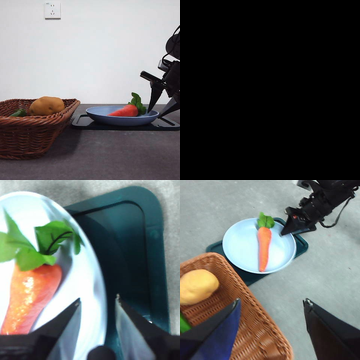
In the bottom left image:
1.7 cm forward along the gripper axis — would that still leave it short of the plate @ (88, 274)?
yes
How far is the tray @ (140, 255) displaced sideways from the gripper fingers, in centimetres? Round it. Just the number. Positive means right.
+3
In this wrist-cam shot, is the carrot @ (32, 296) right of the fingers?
no
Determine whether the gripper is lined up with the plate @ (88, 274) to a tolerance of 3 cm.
yes
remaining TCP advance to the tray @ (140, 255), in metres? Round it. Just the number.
0.02
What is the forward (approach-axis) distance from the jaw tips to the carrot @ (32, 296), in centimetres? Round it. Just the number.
2
